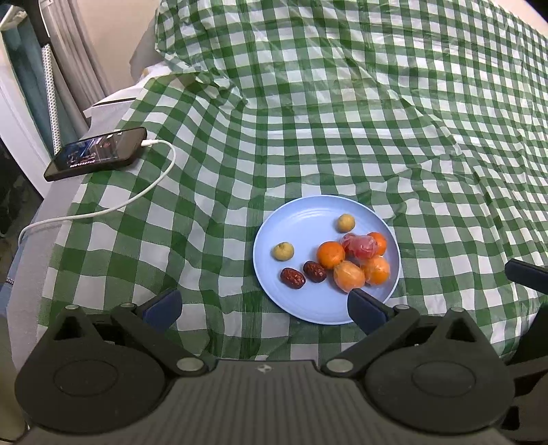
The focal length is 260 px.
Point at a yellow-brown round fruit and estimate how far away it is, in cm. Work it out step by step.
Pixel: (282, 251)
Edges: (273, 256), (293, 247)
Size in pixels = sqrt((293 - 273)^2 + (256 - 247)^2) = 22 px
Actual size: about 2.8 cm
Depth = focal length * actual size / size in pixels = 260 * 2.8 / 22 = 33.1 cm
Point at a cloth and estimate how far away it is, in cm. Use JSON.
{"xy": [410, 109], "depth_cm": 50.0}
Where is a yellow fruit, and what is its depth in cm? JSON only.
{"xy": [349, 277], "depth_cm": 29.1}
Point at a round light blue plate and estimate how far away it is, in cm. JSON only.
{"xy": [305, 223], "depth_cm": 37.5}
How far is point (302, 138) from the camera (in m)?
0.52
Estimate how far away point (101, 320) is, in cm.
7.9
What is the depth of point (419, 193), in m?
0.40
